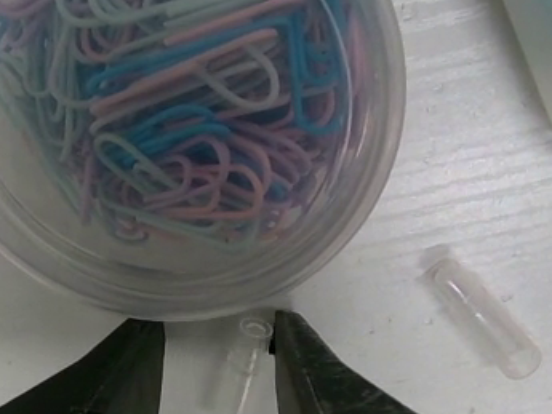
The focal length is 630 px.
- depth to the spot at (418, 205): 136 millimeters
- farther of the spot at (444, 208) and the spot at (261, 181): The spot at (444, 208)
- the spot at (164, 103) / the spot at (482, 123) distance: 70 millimeters
